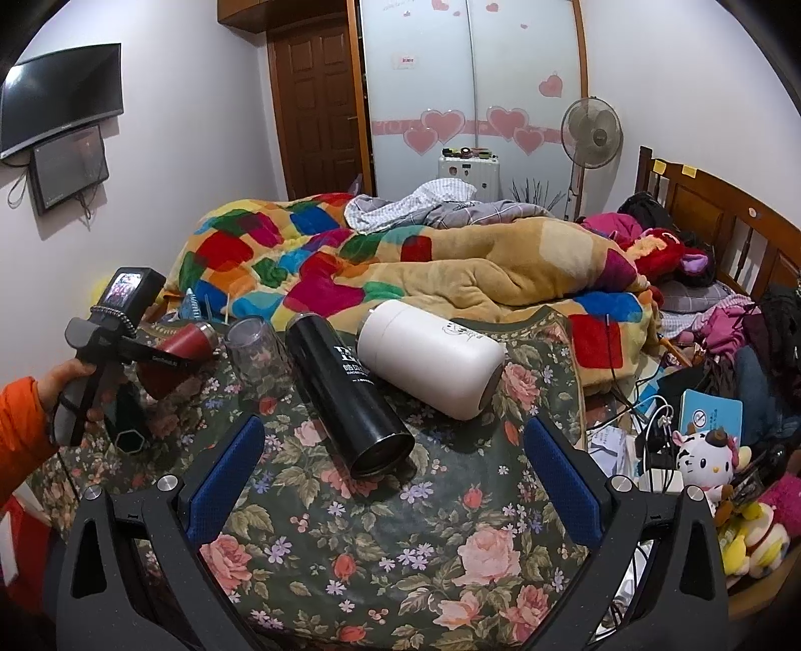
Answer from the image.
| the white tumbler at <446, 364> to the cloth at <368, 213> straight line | 0.858 metres |
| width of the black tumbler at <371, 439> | 0.059 metres |
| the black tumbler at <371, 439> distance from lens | 0.230 metres |
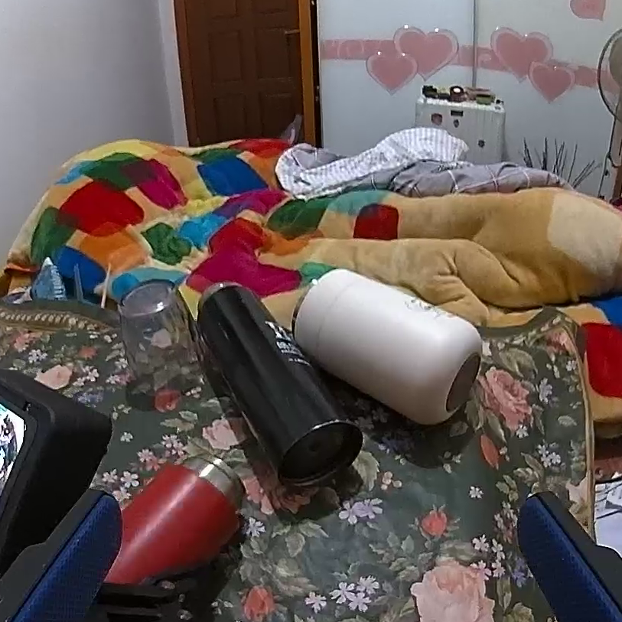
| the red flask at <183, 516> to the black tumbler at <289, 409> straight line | 0.098 metres |
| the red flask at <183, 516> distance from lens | 0.253 metres |
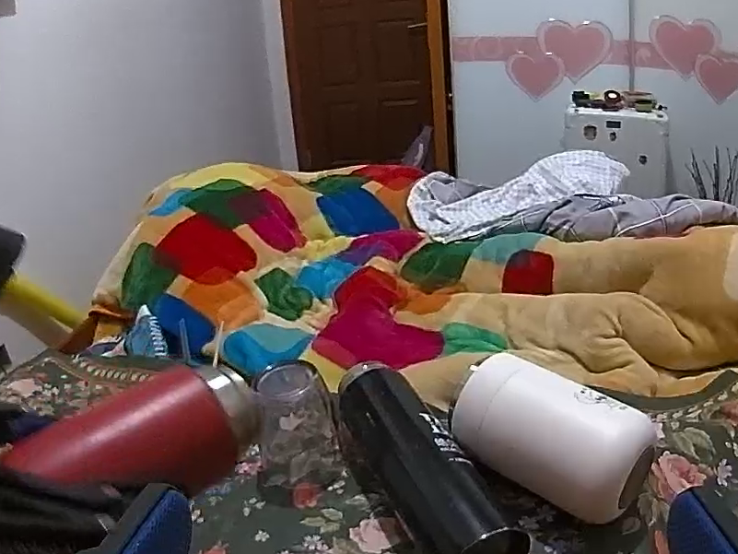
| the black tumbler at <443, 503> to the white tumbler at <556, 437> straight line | 0.087 metres |
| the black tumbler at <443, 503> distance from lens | 0.340 metres |
